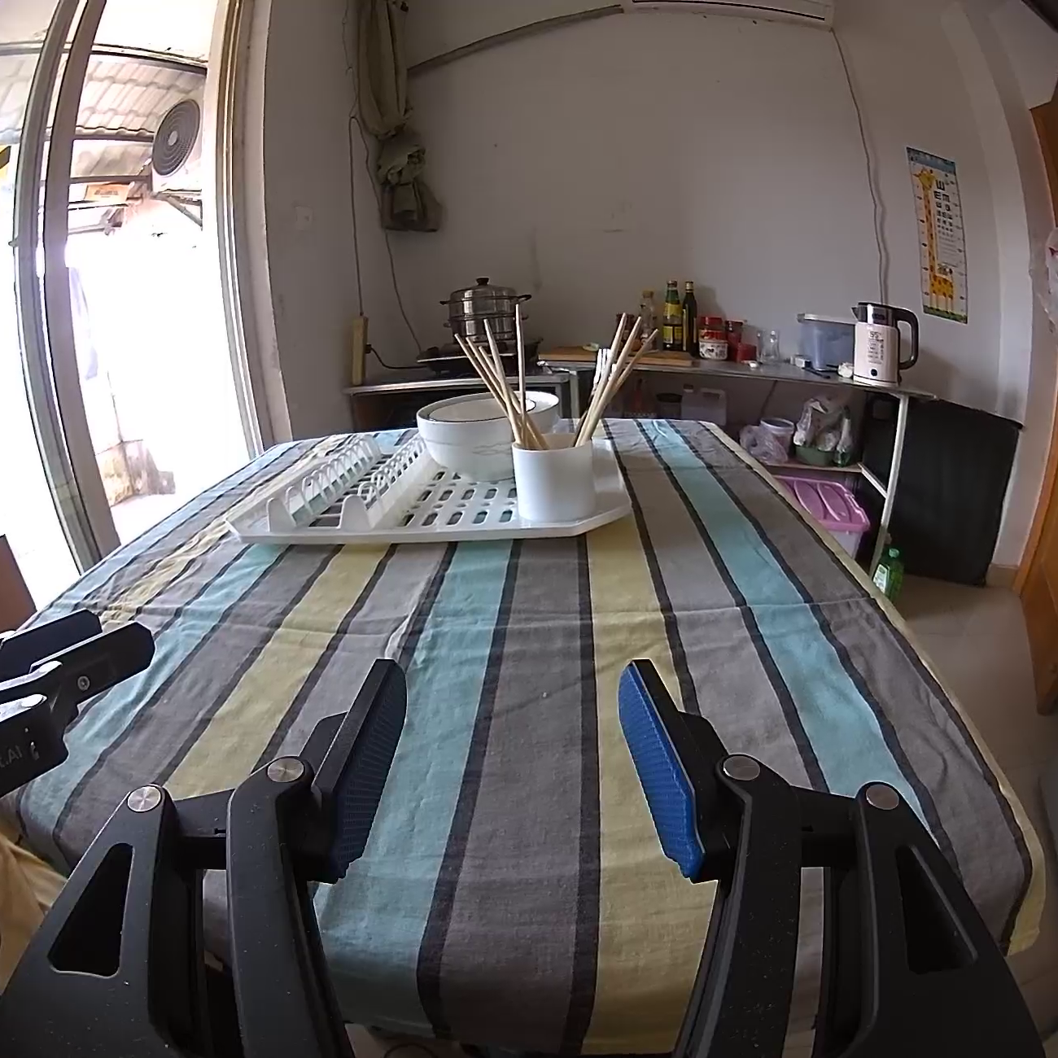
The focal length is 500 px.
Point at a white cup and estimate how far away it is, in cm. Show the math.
Location: (554, 479)
Opposite edges: (515, 481), (593, 475)
Span in the image = √((593 − 515)² + (481 − 475)²) = 78 px
Actual span ≈ 6.3 cm
Distance from the camera = focal length × actual span ÷ span in the image = 500 × 6.3 ÷ 78 = 40.4 cm
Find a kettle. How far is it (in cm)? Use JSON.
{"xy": [880, 365], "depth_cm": 102.9}
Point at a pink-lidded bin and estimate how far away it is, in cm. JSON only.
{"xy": [830, 501], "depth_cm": 132.6}
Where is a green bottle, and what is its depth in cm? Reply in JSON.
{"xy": [889, 574], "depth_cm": 120.3}
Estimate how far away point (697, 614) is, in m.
0.295
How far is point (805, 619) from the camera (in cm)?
27.5
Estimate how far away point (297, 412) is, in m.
1.348
